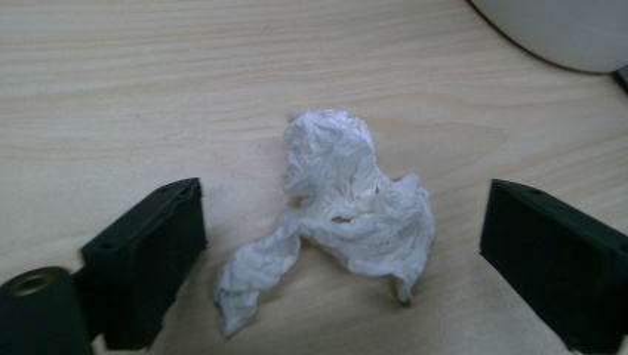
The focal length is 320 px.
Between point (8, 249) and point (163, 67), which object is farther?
point (163, 67)

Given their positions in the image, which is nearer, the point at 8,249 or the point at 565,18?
the point at 8,249

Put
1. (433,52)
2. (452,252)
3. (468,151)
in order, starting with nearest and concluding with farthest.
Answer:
1. (452,252)
2. (468,151)
3. (433,52)

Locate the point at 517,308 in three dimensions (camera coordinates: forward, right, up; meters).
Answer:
(0.104, 0.066, -0.043)

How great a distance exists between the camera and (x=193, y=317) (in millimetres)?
93

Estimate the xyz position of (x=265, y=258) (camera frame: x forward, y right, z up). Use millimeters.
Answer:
(95, -14, -24)

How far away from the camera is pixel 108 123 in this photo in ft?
0.39

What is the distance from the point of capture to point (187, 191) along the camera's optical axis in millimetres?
81

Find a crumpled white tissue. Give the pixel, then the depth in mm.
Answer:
[348, 215], 107 mm

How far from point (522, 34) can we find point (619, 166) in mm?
75

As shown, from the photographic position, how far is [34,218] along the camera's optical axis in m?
0.10

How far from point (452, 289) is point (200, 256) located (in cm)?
8.2

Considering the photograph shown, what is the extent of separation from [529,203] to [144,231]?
8.6 centimetres

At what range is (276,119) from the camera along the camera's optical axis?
12.8 centimetres

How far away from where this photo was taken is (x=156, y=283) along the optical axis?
6.7cm

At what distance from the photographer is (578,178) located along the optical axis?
131mm

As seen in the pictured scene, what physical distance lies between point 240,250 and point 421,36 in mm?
137

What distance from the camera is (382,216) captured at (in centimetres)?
10.3
